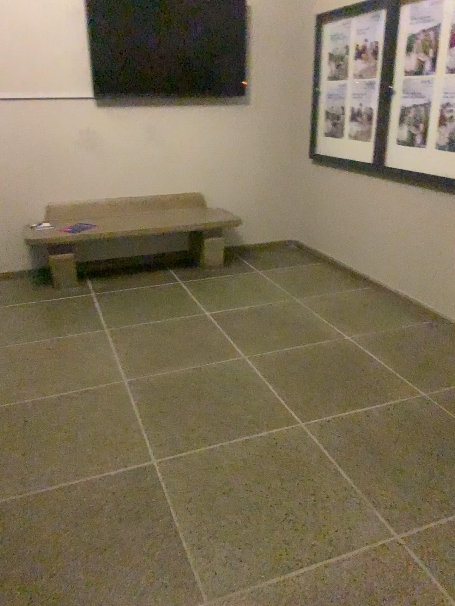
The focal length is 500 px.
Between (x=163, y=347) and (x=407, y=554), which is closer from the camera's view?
(x=407, y=554)

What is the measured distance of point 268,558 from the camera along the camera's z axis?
1650 mm

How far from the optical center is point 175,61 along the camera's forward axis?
4.03m

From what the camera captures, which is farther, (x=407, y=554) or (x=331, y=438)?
(x=331, y=438)

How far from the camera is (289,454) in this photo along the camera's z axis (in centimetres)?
213

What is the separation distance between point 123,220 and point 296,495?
9.20ft

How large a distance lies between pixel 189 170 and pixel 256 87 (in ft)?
3.03

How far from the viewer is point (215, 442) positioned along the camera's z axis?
2211 mm

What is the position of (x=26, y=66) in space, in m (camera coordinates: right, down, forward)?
(-1.49, -1.71, 3.74)

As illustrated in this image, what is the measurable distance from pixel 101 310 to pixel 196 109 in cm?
194

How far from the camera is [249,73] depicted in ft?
14.2

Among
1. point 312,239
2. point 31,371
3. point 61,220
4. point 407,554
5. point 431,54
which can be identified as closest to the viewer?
point 407,554

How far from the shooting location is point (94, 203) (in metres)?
4.25

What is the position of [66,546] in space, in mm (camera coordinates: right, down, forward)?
(-542, 848, 1698)

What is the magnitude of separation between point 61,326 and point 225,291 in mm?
1265

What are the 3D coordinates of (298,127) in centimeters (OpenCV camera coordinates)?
(66, -155, 462)

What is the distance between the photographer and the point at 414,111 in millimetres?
3236

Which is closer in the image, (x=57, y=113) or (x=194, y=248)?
(x=57, y=113)

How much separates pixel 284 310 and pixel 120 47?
2369 mm

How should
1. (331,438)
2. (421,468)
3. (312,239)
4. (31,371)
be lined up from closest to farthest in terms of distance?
(421,468) → (331,438) → (31,371) → (312,239)

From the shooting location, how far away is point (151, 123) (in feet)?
13.8

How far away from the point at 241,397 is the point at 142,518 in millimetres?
885

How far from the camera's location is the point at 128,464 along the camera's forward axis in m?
2.08
